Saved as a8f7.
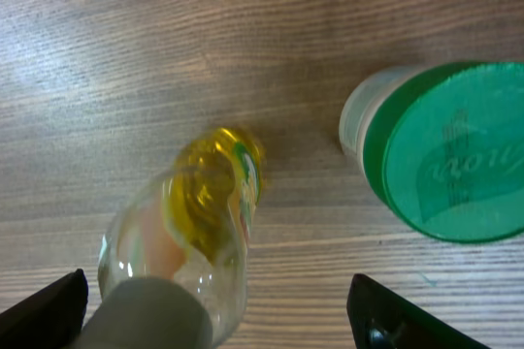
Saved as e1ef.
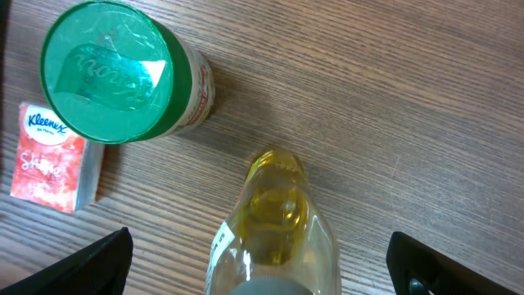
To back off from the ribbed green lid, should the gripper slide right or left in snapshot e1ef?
right

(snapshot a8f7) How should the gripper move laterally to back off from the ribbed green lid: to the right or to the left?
left

